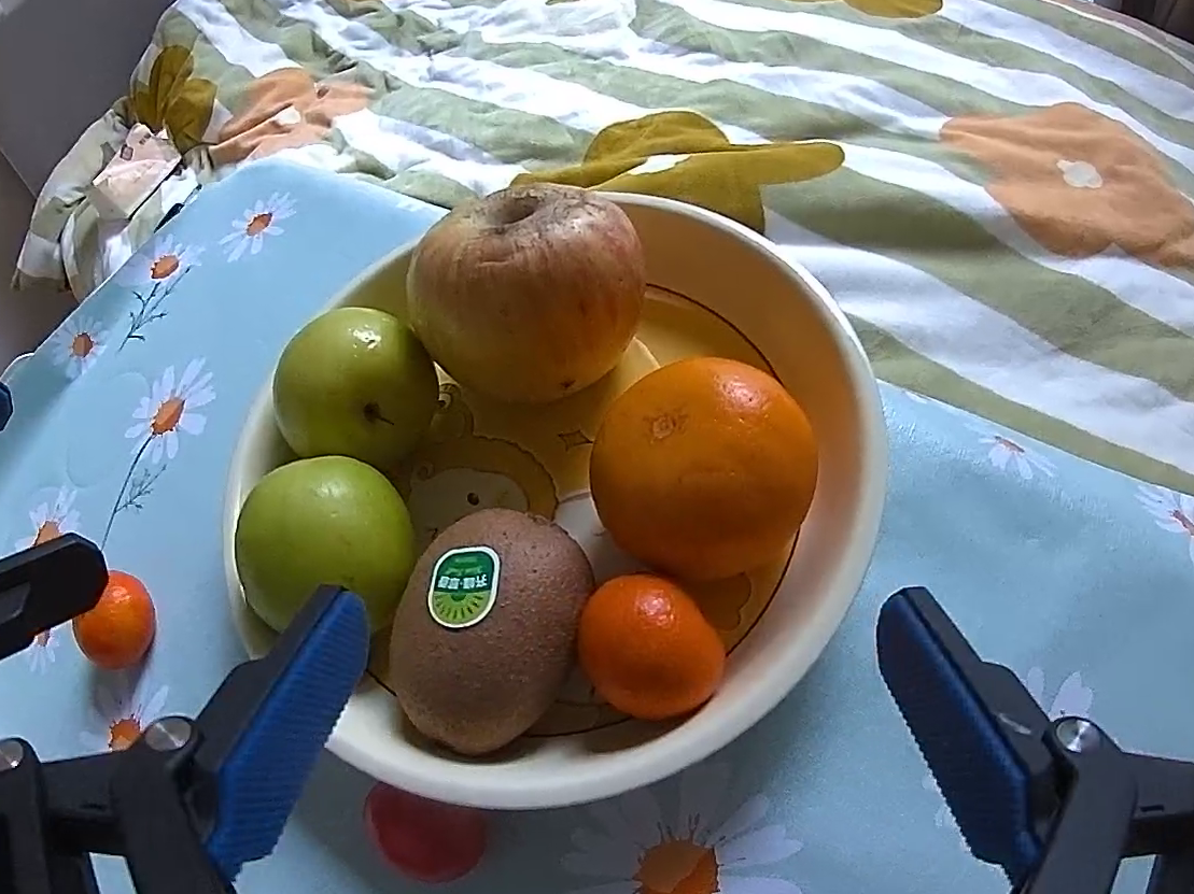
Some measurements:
Query: Quick one: is the orange at column 707, row 454 under 8cm wide? (yes/no)
Result: yes
Query: Which is closer to the camera if you compare the striped flowered blanket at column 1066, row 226 and the cherry tomato at column 432, row 843? Tell me briefly.
Result: the cherry tomato
Query: distance camera the orange at column 707, row 454
Tell me briefly.
Result: Roughly 14.9cm.
